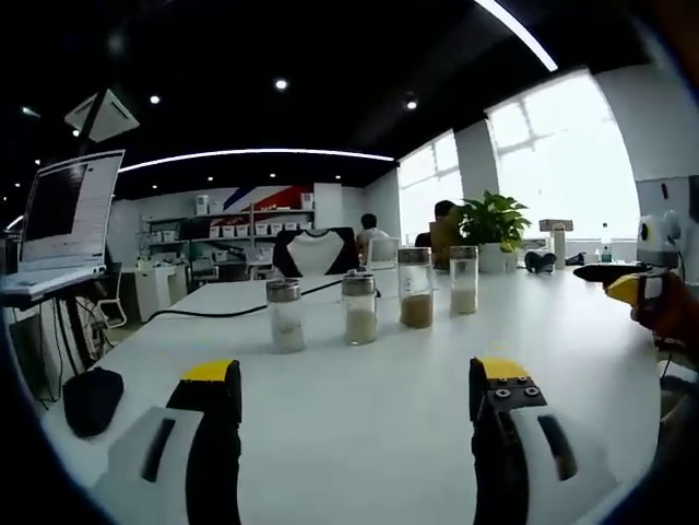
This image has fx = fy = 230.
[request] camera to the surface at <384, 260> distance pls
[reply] I'd say 9.1 ft.
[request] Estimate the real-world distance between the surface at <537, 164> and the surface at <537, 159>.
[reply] I'd say 0.2 ft.
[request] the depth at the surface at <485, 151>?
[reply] Maybe 7.7 ft.
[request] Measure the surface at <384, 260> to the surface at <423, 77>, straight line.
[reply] Best guess: 7.8 ft.
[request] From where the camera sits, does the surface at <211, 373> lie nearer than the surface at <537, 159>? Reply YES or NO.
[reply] YES
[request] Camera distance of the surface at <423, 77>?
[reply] Its depth is about 6.7 ft.
